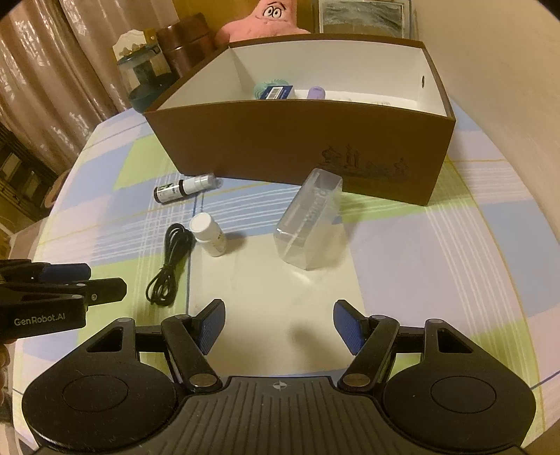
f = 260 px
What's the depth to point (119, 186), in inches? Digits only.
15.2
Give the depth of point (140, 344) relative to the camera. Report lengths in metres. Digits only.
0.079
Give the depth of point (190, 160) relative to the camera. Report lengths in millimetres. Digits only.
325
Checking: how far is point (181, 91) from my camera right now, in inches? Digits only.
12.3
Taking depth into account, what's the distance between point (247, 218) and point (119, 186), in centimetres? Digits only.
26.6
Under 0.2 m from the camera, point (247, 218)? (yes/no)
No
